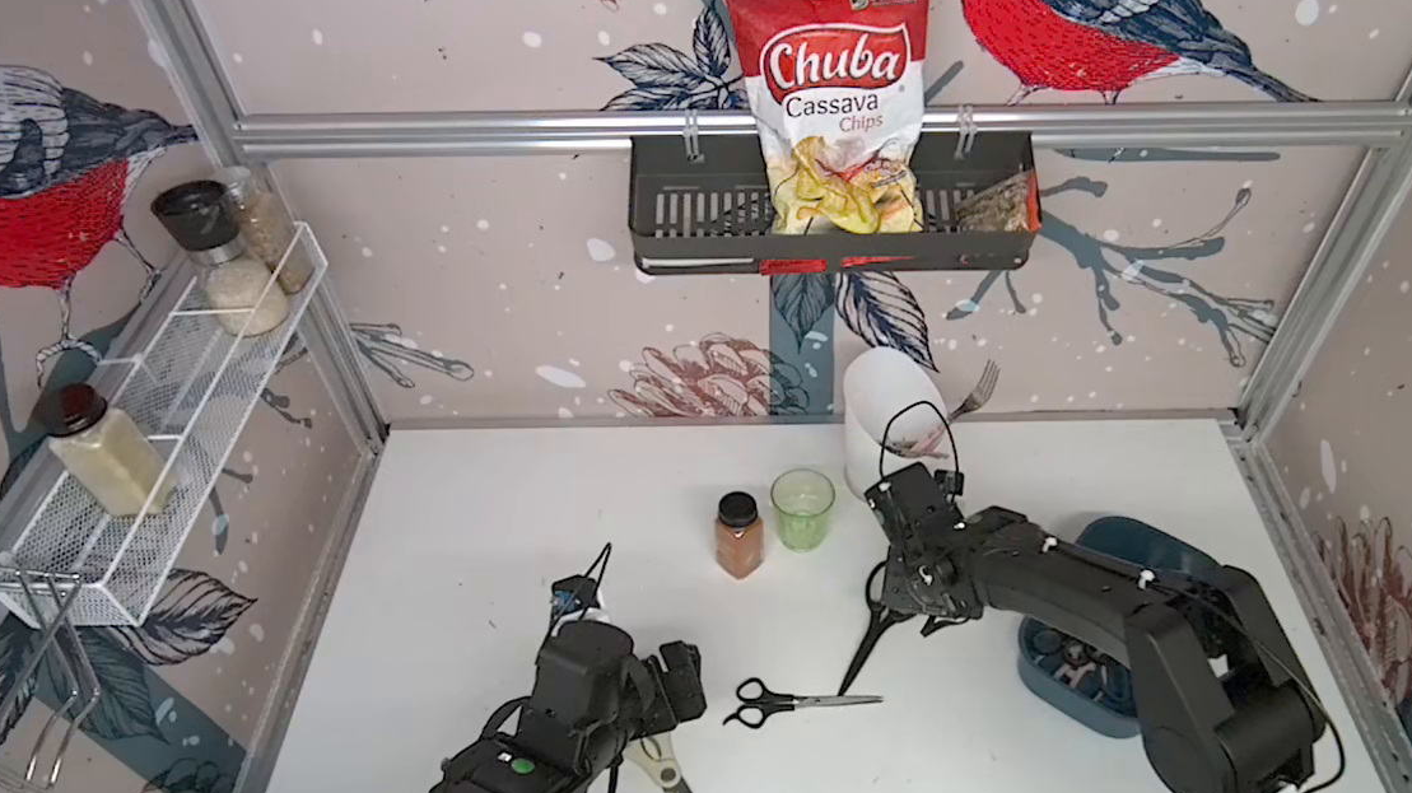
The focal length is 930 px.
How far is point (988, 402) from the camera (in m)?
1.056
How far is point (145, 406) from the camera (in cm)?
78.7
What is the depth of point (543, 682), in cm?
65.5
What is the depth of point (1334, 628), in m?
1.072
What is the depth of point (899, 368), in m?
1.068
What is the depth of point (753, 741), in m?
0.951
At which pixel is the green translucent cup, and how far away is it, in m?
(802, 499), 1.090 m
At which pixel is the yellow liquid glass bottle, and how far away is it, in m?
(107, 452), 0.673 m
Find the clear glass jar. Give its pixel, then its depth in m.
(266, 222), 0.863 m
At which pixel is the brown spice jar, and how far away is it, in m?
(740, 523), 1.005 m
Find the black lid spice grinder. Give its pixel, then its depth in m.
(203, 219), 0.787 m
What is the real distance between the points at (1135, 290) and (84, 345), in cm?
111.2
